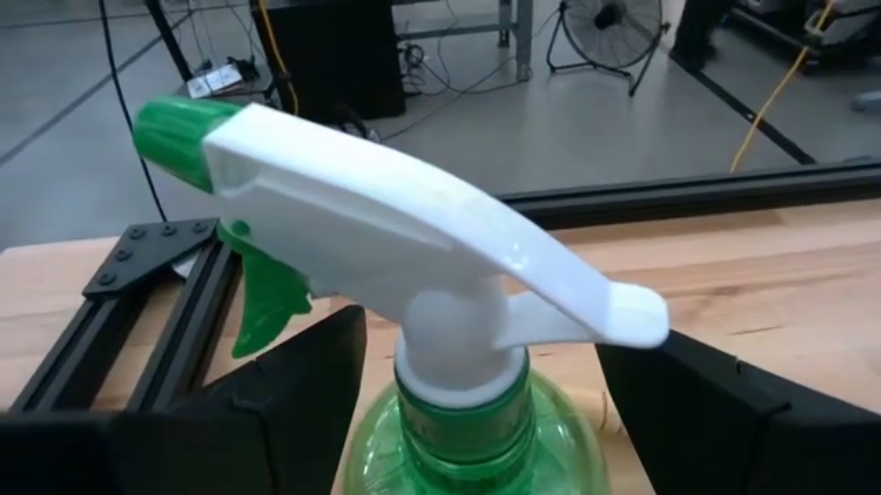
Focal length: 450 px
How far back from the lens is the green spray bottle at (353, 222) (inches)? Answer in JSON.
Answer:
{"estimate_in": 2.8}
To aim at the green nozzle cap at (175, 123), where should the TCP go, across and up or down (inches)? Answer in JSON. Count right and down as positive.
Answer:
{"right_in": -2.1, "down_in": -2.0}
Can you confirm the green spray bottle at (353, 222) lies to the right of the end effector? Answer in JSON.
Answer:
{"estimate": false}
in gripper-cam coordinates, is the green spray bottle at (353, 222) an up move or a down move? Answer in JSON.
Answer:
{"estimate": "up"}
